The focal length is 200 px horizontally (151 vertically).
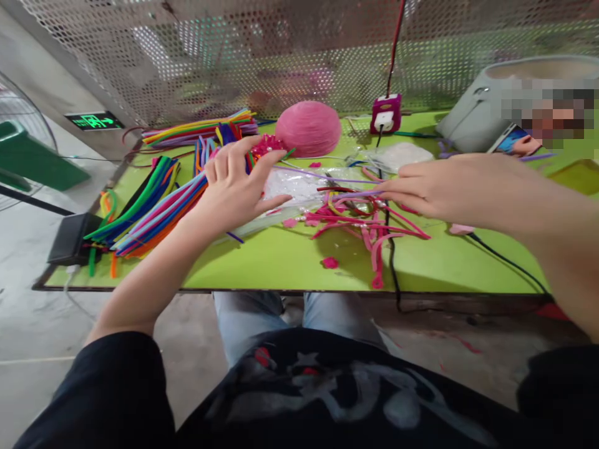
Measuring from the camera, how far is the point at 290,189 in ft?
1.355

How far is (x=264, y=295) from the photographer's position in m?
0.731

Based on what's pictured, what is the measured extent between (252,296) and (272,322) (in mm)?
115

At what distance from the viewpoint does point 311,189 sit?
16.41 inches

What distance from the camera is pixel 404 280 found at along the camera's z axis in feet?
1.030

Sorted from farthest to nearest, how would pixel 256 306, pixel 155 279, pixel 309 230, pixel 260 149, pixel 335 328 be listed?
pixel 256 306, pixel 335 328, pixel 260 149, pixel 309 230, pixel 155 279

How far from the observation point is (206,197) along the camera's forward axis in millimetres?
234

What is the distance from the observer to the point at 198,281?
30.5 cm

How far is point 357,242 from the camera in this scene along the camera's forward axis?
0.354 m

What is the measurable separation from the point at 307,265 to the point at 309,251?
0.108ft

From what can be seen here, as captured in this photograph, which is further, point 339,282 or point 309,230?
point 309,230

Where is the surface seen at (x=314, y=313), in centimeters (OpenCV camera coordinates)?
(3.9, 32.5, 54.3)

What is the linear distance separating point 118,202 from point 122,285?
33.2 cm

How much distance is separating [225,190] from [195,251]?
0.103 meters

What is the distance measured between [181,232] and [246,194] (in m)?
0.097

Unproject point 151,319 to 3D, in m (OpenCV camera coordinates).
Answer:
(-0.191, 0.161, 0.229)

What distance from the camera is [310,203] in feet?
1.302

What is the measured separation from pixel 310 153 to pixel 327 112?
108mm

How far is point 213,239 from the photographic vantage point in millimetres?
228

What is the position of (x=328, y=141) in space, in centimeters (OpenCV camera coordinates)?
(6.2, -24.9, 45.5)

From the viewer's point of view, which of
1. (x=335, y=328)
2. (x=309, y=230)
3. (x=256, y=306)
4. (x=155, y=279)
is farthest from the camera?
(x=256, y=306)

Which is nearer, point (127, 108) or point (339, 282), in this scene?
point (339, 282)
